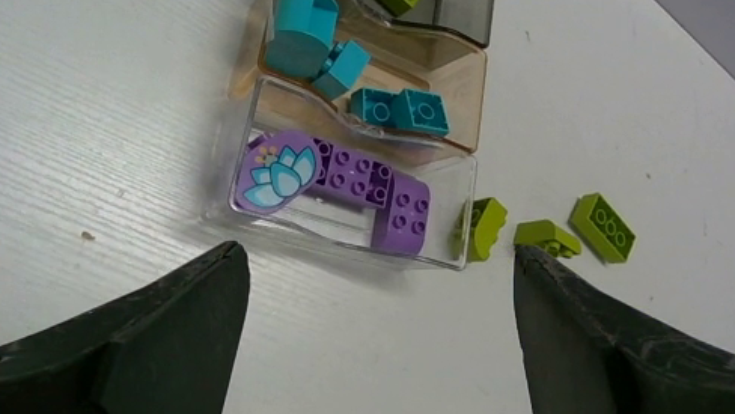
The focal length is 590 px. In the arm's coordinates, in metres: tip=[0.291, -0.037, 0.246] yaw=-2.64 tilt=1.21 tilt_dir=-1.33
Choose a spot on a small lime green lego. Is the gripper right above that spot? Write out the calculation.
Small lime green lego: pixel (607, 234)
Going straight down, the gripper lands at: (156, 300)
Gap right in the picture: about 0.377 m
Gap up in the picture: about 0.074 m
Picture right, in the arm's axes = (cos(yaw), sin(yaw)) = (cos(-2.64), sin(-2.64)) = (-0.877, -0.481)
Picture up, in the arm's axes = (-sin(yaw), cos(yaw)) = (0.481, -0.877)
Move = gap right * picture right + gap up * picture up = 0.377 * (-0.877, -0.481) + 0.074 * (0.481, -0.877) = (-0.295, -0.246) m
Goal = tip + move = (0.291, -0.037) + (-0.295, -0.246) = (-0.004, -0.283) m
Length of the move = sqrt((-0.295)^2 + (-0.246)^2) = 0.384 m
Lined up (within 0.02 m)? 0.384 >= 0.02, so no
